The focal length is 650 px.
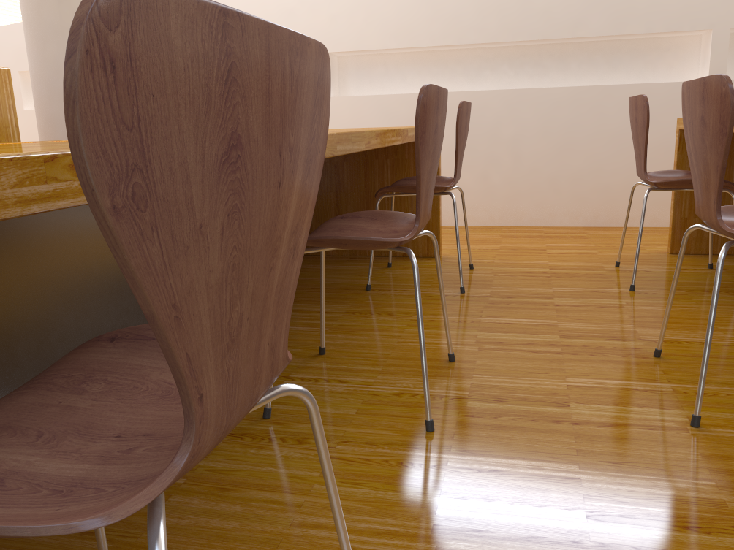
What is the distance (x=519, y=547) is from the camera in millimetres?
963

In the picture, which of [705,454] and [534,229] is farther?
[534,229]

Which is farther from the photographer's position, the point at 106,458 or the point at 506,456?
the point at 506,456

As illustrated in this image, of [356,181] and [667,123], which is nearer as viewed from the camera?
[356,181]

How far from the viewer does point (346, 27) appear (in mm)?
3840

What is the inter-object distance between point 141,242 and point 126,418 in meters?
0.30

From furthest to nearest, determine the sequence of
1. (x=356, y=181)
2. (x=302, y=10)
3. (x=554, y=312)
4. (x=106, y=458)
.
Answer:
(x=302, y=10) → (x=356, y=181) → (x=554, y=312) → (x=106, y=458)

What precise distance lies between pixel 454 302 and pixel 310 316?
20.2 inches

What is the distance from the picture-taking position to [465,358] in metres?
1.74

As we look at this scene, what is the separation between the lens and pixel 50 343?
1.57m

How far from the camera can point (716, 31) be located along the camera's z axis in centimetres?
340

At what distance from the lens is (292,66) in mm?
488

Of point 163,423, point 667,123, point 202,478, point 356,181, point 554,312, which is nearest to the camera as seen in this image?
point 163,423

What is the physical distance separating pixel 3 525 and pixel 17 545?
0.76m

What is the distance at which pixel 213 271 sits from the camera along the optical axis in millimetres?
420

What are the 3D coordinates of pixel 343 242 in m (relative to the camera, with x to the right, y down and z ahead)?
(-0.05, -0.07, 1.31)

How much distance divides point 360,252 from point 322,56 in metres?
2.55

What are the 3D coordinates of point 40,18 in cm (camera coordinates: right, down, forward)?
(-112, -88, 222)

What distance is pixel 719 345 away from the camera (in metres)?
1.78

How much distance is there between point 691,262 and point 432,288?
118 centimetres

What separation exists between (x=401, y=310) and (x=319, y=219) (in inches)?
42.1

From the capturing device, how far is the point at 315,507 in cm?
108

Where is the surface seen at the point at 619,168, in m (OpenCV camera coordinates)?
(1.43, -0.60, 3.66)
